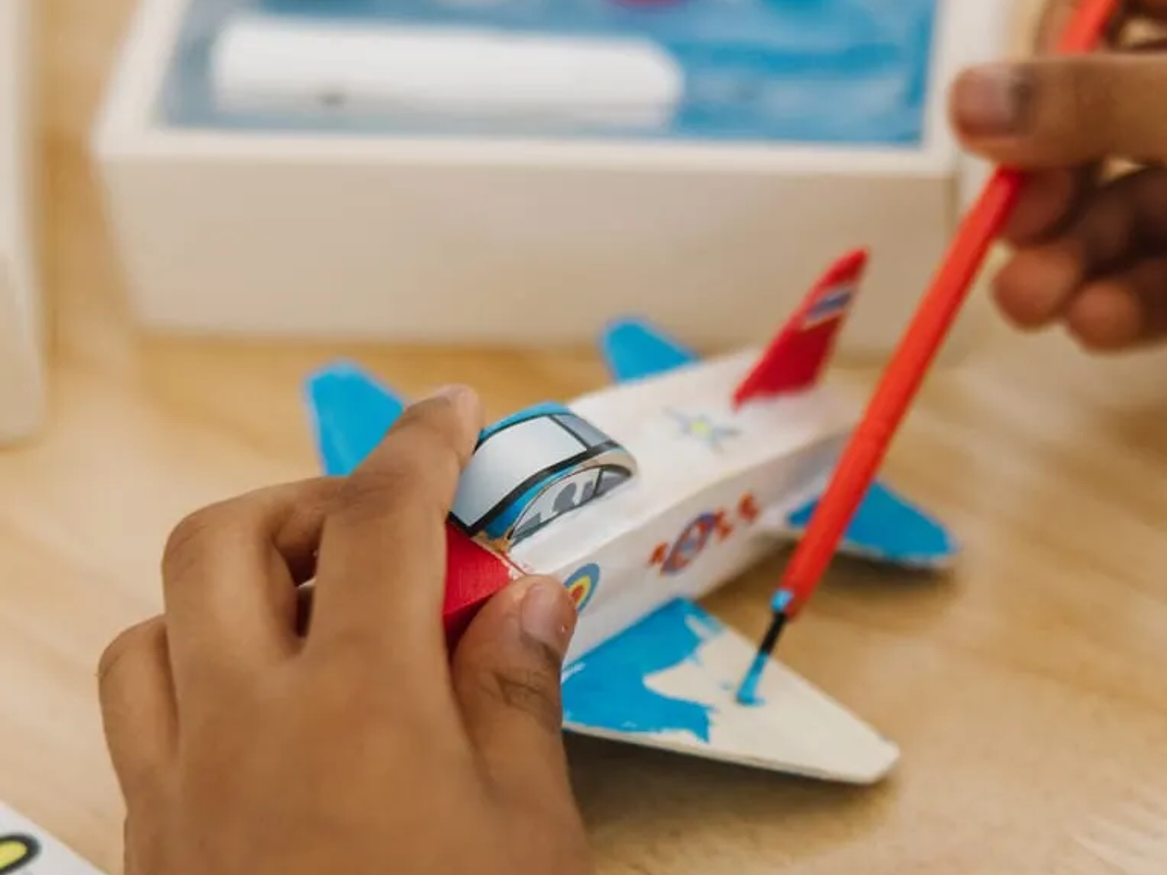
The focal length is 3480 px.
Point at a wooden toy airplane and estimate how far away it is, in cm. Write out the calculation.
Position in the image: (666, 530)
Edges: (333, 367), (895, 755)
Span in the image = √((895 − 333)² + (755 − 367)²) = 683 px
True span ≈ 10.8 cm
Depth = focal length × true span ÷ span in the image = 3480 × 10.8 ÷ 683 = 55.0 cm
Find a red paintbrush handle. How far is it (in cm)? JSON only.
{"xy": [950, 289], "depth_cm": 57.9}
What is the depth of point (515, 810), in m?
0.49
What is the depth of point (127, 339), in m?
0.61
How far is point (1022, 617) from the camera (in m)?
0.57
